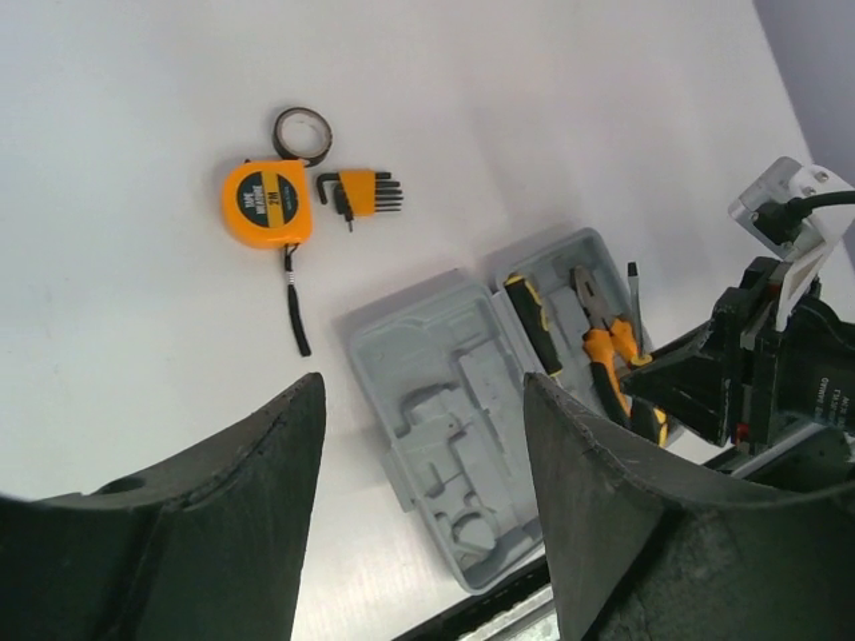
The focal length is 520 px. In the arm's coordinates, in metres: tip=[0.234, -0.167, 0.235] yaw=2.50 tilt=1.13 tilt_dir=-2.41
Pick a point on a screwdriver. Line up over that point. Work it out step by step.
Screwdriver: at (524, 297)
Going straight down, the gripper lands at: (302, 416)
Error right in the image: about 0.162 m
Error up in the image: about 0.092 m
Image right, in the arm's axes = (cos(yaw), sin(yaw)) = (cos(2.50), sin(2.50)) = (-0.801, 0.598)
Image up, in the arm's axes = (-sin(yaw), cos(yaw)) = (-0.598, -0.801)
Move = error right * image right + error up * image up = 0.162 * (-0.801, 0.598) + 0.092 * (-0.598, -0.801) = (-0.185, 0.023) m
Target = tip + move = (0.234, -0.167) + (-0.185, 0.023) = (0.049, -0.144) m
Length of the move = sqrt((-0.185)^2 + 0.023^2) = 0.186 m
Lined up before moving (within 0.02 m)? 0.186 >= 0.02, so no
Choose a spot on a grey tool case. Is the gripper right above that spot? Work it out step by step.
Grey tool case: at (441, 350)
Going straight down, the gripper lands at: (302, 416)
Error right in the image: about 0.100 m
Error up in the image: about 0.050 m
Image right, in the arm's axes = (cos(yaw), sin(yaw)) = (cos(2.50), sin(2.50)) = (-0.801, 0.598)
Image up, in the arm's axes = (-sin(yaw), cos(yaw)) = (-0.598, -0.801)
Move = error right * image right + error up * image up = 0.100 * (-0.801, 0.598) + 0.050 * (-0.598, -0.801) = (-0.110, 0.020) m
Target = tip + move = (0.234, -0.167) + (-0.110, 0.020) = (0.124, -0.147) m
Length of the move = sqrt((-0.110)^2 + 0.020^2) = 0.112 m
Lined up (within 0.02 m)? 0.112 >= 0.02, so no
